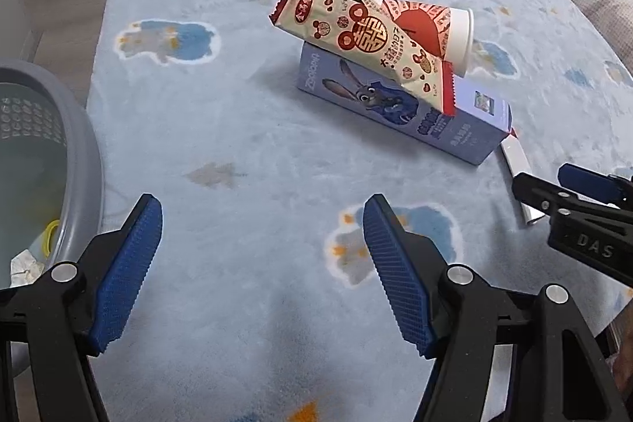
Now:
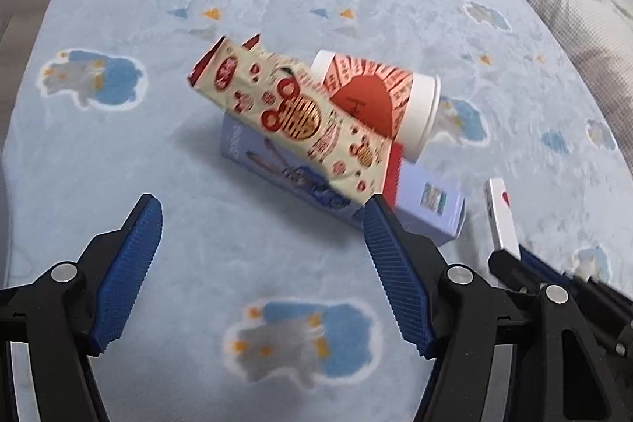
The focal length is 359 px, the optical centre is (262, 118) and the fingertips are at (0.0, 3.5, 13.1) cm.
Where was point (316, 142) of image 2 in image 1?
[386, 52]
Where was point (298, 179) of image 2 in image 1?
[370, 98]
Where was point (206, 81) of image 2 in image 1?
[286, 17]
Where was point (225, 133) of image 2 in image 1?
[303, 66]
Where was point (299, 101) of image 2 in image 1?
[369, 21]
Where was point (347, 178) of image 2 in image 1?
[414, 81]
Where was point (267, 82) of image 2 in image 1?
[340, 9]
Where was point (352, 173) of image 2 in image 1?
[417, 77]
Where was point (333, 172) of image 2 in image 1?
[403, 76]
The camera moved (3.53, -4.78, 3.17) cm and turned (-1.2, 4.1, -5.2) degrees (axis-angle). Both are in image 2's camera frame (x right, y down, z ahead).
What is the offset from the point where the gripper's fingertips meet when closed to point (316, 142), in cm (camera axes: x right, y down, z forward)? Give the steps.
In image 1: (386, 52)
Lens distortion: small
Corrected for the turn = (386, 52) rotated by (1.2, -4.1, 5.2) degrees = (364, 56)
Shift in y = 56 - 142 = -86 px
Pixels from centre = 56 - 118 = -62 px
Depth = (focal length * move down - pixels from centre * move ahead) / shift = (359 * (-4.78) - (-62) * 3.17) / (-86) = (-1716.02 - (-196.54)) / (-86) = -1519.48 / (-86) = 17.7 cm
Right of the camera = (x - centre x) * depth / focal length = (316 - 262) * 17.7 / 359 = 2.7 cm
Down from the camera = (y - centre y) * depth / focal length = (142 - 118) * 17.7 / 359 = 1.2 cm
Offset = (right, down, depth) - fingertips = (2.7, 1.2, 17.7) - (0.0, 3.5, 13.1) = (2.7, -2.3, 4.6) cm
Between the fingers? no
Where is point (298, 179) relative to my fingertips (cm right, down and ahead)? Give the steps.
In image 1: (370, 98)
Lens distortion: small
Corrected for the turn = (370, 98) rotated by (1.2, -4.1, 5.2) degrees = (344, 99)
Shift in y = 99 - 179 = -80 px
Pixels from centre = 99 - 118 = -19 px
Depth = (focal length * move down - pixels from centre * move ahead) / shift = (359 * (-4.78) - (-19) * 3.17) / (-80) = (-1716.02 - (-60.23)) / (-80) = -1655.79 / (-80) = 20.7 cm
Right of the camera = (x - centre x) * depth / focal length = (298 - 262) * 20.7 / 359 = 2.1 cm
Down from the camera = (y - centre y) * depth / focal length = (179 - 118) * 20.7 / 359 = 3.5 cm
Offset = (right, down, depth) - fingertips = (2.1, 3.5, 20.7) - (0.0, 3.5, 13.1) = (2.1, 0.0, 7.6) cm
Between the fingers? no
